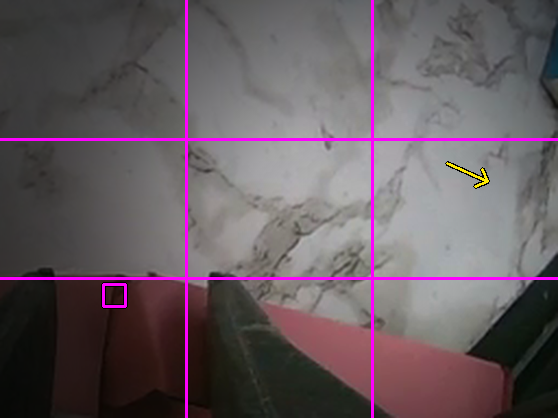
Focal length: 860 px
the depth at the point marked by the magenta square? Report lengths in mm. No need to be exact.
About 146 mm.

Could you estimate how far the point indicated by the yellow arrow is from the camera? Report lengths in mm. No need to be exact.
About 411 mm.

